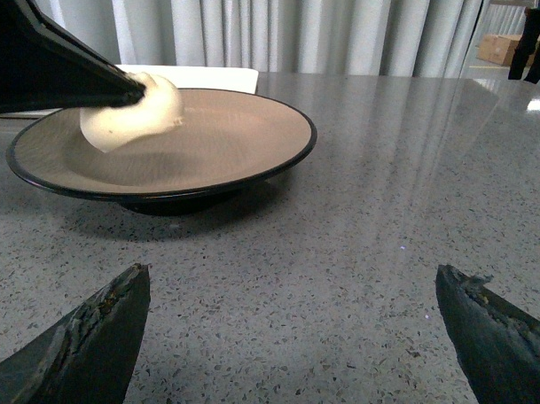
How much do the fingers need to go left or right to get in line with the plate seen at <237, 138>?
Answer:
Left 2.6 centimeters.
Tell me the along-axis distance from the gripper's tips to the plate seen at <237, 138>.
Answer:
About 22.4 centimeters.
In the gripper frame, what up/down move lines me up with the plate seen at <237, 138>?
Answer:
Down 4.5 centimeters.
